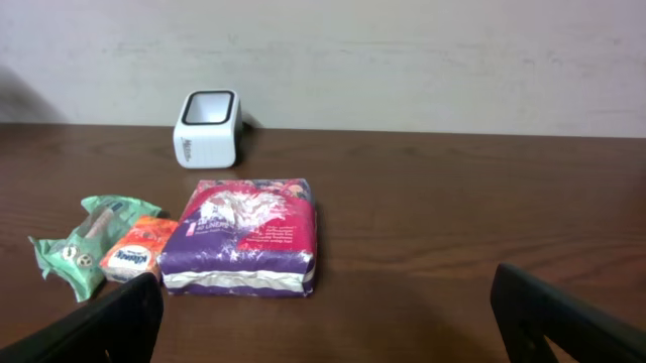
Report the depth value at the spot at 320,45. (Unit: cm) Round it. Number only.
Answer: 53
Let me know the depth of the spot at 113,111. (Unit: cm) Round it. Number only.
Answer: 62
Find the distance between the spot at 219,100 and the camera. (Unit: cm) Round it. Number only.
Answer: 51
Quick one: the spot at 175,92 nearer the lens than the spot at 328,214?
Answer: no
am i right that the spot at 297,84 is further from camera than the spot at 338,214
Answer: yes
